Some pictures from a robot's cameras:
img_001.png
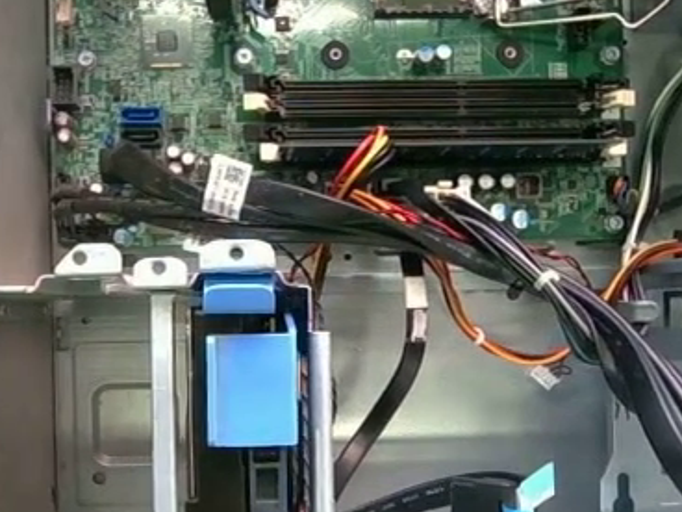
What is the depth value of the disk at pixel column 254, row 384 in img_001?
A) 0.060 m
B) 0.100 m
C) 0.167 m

C) 0.167 m

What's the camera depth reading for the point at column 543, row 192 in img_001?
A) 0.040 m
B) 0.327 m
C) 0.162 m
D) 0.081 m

B) 0.327 m

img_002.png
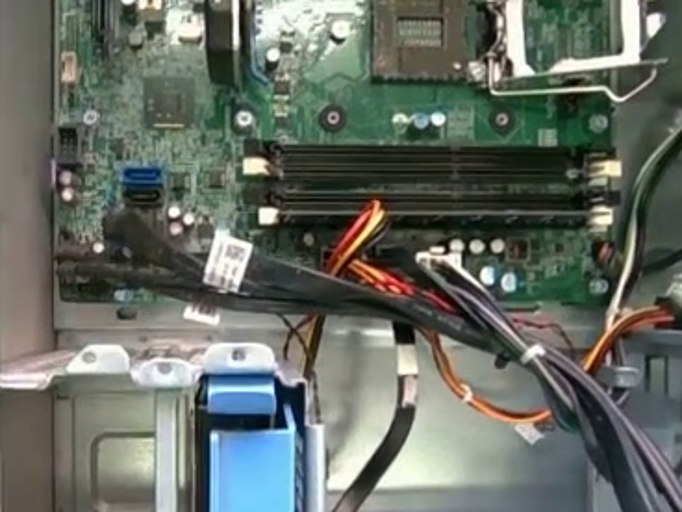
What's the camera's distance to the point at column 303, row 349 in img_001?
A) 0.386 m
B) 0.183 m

B) 0.183 m

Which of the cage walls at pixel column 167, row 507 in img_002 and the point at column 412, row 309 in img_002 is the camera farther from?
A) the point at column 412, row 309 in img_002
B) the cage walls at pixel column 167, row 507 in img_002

A) the point at column 412, row 309 in img_002

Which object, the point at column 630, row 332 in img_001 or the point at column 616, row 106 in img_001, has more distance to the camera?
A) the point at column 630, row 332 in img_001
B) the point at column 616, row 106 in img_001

B) the point at column 616, row 106 in img_001

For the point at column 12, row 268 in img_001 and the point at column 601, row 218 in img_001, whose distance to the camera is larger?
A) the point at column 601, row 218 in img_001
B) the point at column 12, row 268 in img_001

A) the point at column 601, row 218 in img_001

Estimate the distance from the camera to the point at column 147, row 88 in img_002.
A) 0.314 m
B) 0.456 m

A) 0.314 m

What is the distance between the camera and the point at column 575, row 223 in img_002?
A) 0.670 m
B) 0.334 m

B) 0.334 m

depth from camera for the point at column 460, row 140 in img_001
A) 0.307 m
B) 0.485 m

A) 0.307 m

